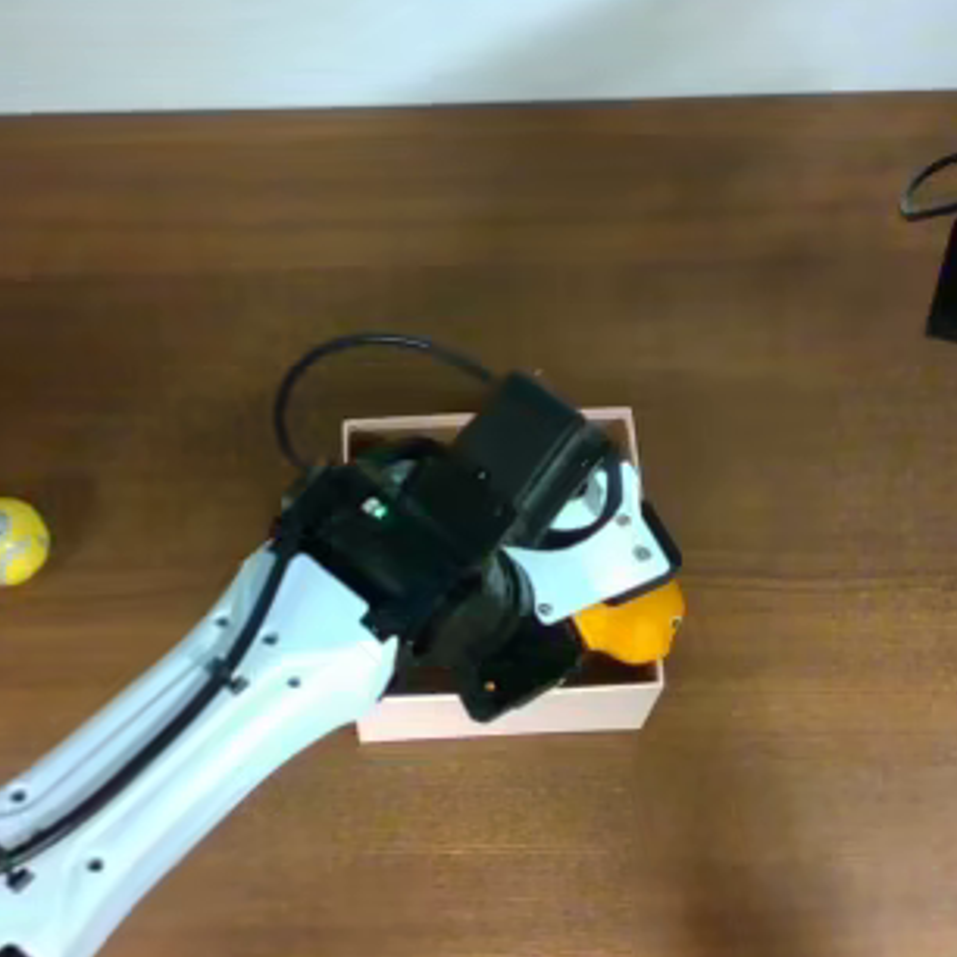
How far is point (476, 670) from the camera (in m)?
0.705
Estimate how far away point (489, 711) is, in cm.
69.8
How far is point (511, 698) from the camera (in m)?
0.696
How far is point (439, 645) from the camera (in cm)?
54.1
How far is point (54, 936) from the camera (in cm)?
42.6
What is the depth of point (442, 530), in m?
0.545
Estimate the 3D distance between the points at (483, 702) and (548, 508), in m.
0.129
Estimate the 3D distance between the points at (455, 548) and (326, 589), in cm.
5.4
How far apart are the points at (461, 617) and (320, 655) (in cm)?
6.4
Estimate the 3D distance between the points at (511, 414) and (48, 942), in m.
0.281
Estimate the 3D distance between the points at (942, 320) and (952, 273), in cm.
2.6
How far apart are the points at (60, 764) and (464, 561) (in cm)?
16.5
